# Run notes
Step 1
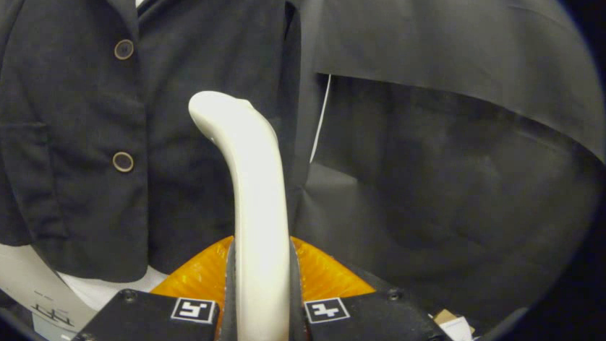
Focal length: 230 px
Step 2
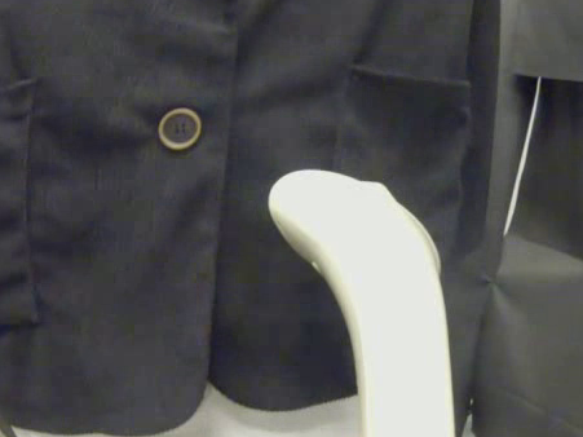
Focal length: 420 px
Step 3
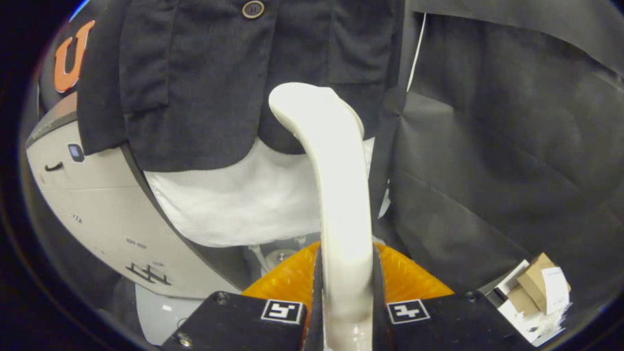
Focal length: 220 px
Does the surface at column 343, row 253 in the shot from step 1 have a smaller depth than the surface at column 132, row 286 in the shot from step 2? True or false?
False.
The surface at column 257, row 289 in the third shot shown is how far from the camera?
About 9.2 centimetres.
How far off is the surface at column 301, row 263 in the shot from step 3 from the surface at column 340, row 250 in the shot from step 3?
About 2.6 centimetres.
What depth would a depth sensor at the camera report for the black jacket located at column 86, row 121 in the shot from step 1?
About 14.2 centimetres.
